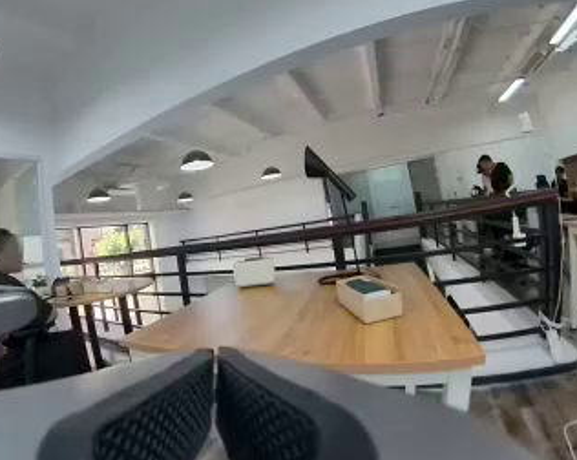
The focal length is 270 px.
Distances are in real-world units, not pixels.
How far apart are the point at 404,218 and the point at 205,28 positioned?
2.10 meters

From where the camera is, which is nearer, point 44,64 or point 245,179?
point 44,64

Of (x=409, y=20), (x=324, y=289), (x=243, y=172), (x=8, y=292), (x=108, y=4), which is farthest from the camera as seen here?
(x=243, y=172)

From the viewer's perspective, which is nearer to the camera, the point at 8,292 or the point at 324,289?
the point at 8,292

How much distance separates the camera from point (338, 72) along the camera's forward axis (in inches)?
189.95

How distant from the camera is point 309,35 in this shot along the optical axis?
1.65m

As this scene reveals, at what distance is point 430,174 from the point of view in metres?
6.47

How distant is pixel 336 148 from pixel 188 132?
3505mm

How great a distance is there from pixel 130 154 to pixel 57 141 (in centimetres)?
271.1

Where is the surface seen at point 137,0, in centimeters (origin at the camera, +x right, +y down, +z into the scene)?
(-144.7, -247.1, 210.2)

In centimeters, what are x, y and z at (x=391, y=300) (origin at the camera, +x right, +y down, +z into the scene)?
(29.7, 19.8, 79.8)

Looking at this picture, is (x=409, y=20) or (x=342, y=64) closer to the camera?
(x=409, y=20)

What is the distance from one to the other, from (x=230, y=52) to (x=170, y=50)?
695 millimetres

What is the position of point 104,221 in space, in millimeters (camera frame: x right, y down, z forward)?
(-4290, -164, 5589)

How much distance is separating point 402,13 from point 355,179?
18.388 ft

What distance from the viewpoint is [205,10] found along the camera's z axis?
75.15 inches

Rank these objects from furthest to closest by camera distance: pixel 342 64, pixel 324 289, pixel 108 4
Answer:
1. pixel 342 64
2. pixel 108 4
3. pixel 324 289

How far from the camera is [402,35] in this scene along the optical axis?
3.75 metres

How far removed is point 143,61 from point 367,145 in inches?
213.35

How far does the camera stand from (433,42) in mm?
3944

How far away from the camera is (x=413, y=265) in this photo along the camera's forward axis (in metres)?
1.39

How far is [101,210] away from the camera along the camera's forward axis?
18.169 feet

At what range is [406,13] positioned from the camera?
1.44 m
